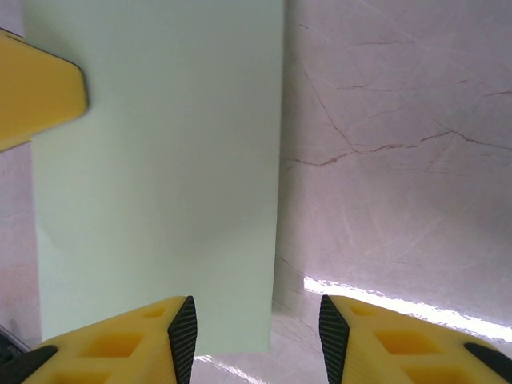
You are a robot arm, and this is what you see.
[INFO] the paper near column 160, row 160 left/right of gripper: left
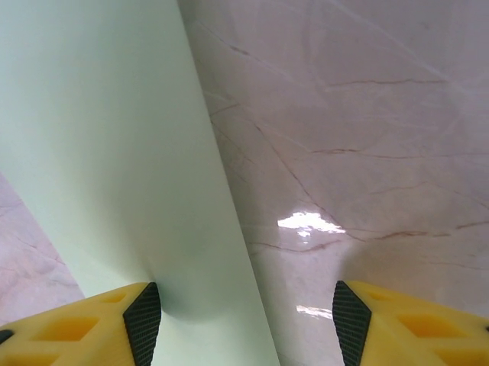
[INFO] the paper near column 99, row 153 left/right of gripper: left
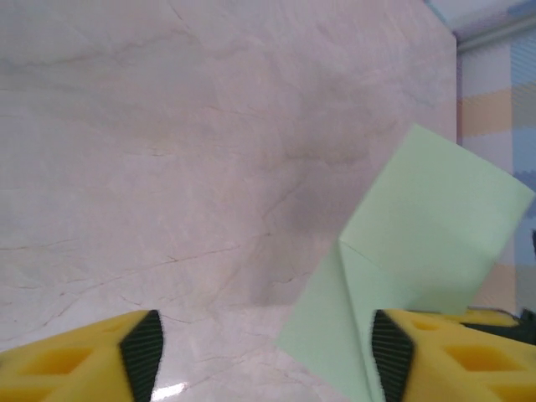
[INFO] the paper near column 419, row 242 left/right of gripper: right
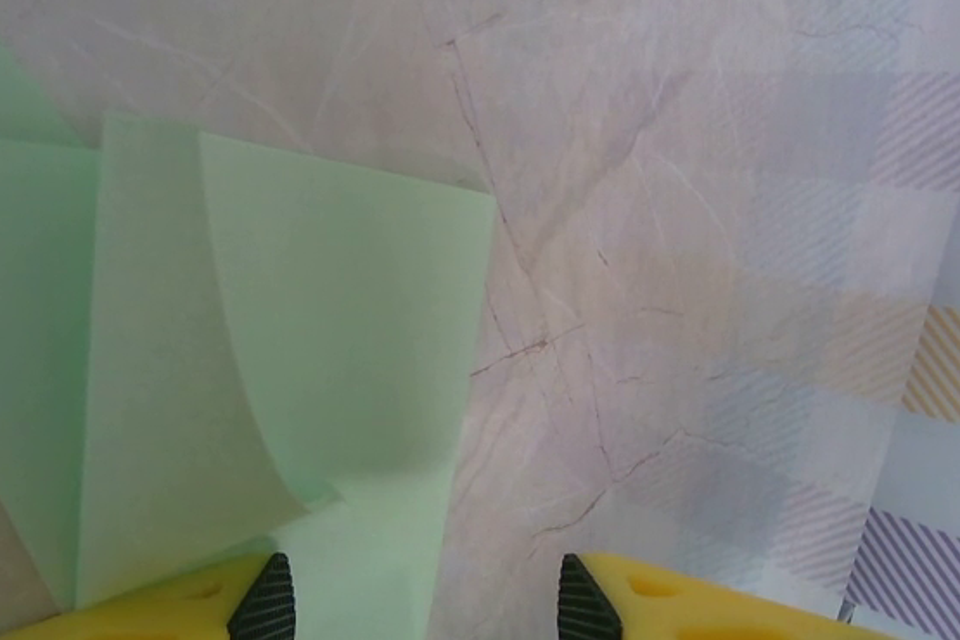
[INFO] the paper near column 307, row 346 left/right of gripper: left
